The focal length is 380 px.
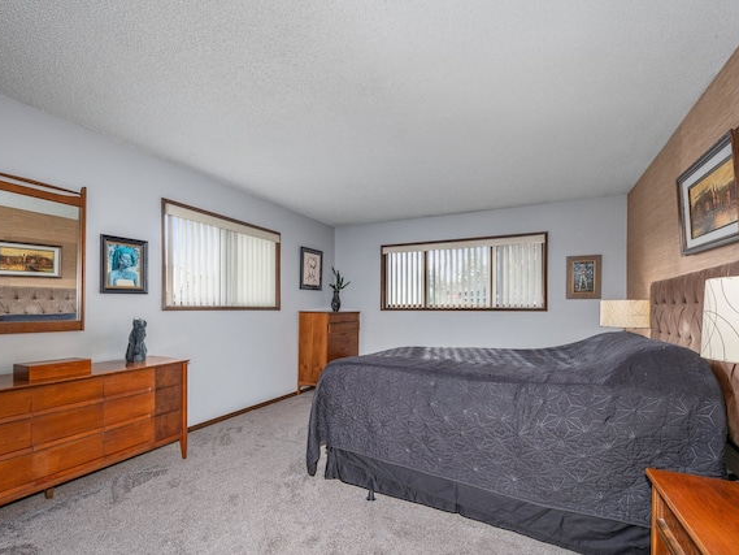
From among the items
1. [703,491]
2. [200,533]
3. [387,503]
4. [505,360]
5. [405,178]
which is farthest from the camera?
[405,178]

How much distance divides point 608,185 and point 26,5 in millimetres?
4888

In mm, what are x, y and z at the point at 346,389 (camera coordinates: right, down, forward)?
(-159, 739, 2517)

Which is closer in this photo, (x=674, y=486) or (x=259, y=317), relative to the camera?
(x=674, y=486)

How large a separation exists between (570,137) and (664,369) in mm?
1963

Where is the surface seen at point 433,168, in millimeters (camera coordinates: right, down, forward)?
(608, -1055, 3713)

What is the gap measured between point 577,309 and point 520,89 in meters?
3.31

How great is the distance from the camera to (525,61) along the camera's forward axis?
2.07 meters

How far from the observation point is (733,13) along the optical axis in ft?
5.72

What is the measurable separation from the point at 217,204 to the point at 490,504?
12.0 feet

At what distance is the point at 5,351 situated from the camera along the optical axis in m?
2.36

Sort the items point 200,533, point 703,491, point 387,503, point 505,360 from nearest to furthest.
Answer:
point 703,491 → point 200,533 → point 387,503 → point 505,360

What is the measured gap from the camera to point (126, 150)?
3.16 m

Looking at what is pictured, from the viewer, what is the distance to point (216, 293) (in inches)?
160

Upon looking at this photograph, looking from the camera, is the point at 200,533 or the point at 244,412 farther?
the point at 244,412

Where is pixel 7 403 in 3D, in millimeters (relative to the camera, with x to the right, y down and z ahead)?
(-1954, 679, 1981)

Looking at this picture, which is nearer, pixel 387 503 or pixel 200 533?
pixel 200 533

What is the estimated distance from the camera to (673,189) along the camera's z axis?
298cm

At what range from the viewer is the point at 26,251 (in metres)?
2.47

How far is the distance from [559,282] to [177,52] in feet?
15.2

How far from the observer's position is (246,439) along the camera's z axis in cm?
339

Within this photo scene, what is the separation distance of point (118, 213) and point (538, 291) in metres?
4.70

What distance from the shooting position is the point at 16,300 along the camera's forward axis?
7.92ft
